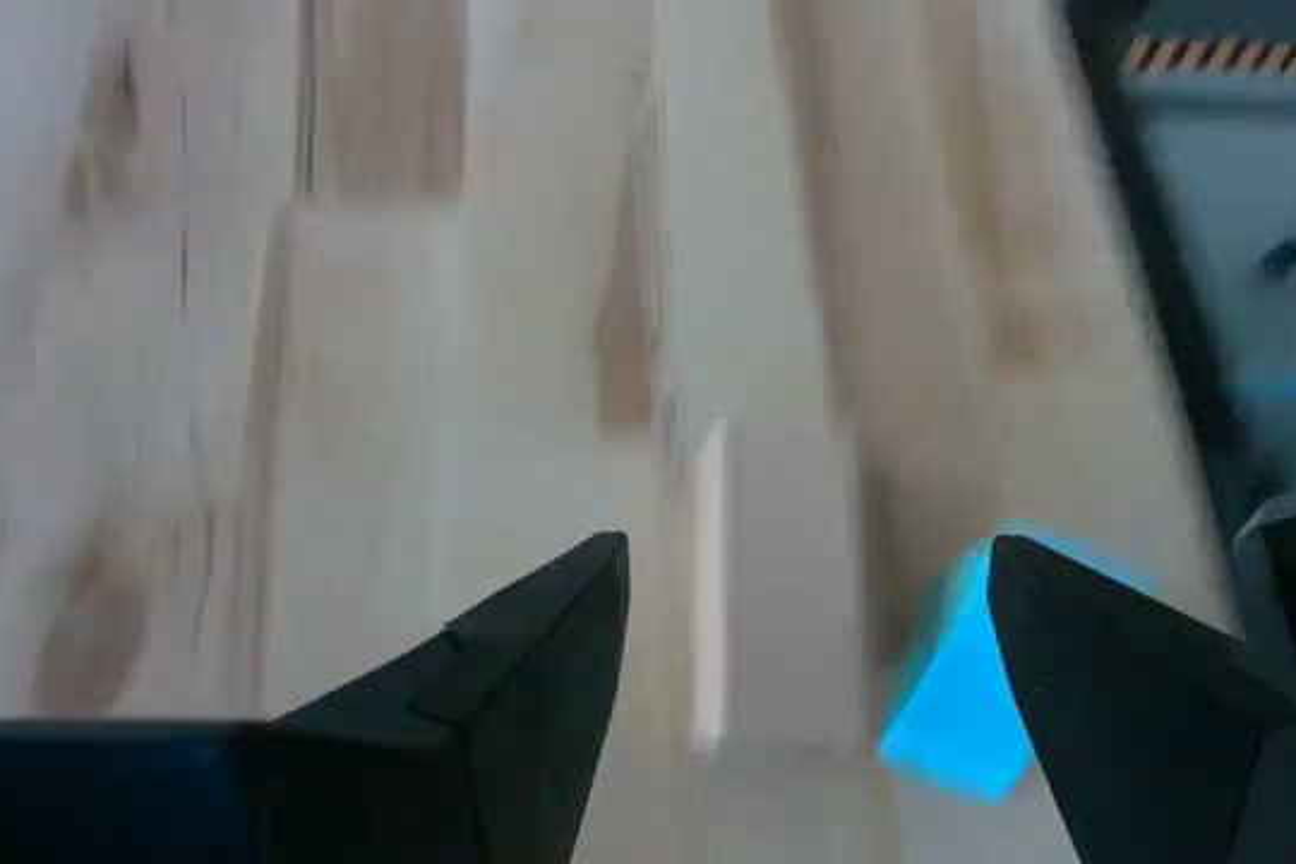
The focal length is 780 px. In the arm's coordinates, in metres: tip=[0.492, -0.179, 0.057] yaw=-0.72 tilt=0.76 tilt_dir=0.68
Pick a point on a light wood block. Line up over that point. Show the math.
Light wood block: pixel (771, 577)
Spot straight below the gripper: (777, 618)
Gap right in the picture ~ -0.001 m
Gap up in the picture ~ 0.007 m
Picture right, in the arm's axes = (cos(yaw), sin(yaw)) = (cos(-0.72), sin(-0.72)) = (0.752, -0.659)
Picture up, in the arm's axes = (-sin(yaw), cos(yaw)) = (0.659, 0.752)
Move = gap right * picture right + gap up * picture up = -0.001 * (0.752, -0.659) + 0.007 * (0.659, 0.752) = (0.004, 0.006) m
Target = tip + move = (0.492, -0.179) + (0.004, 0.006) = (0.496, -0.173) m
Distance to move = sqrt(0.004**2 + 0.006**2) = 0.007 m
Lined up before the move (within 0.02 m)? 0.007 < 0.02, so yes
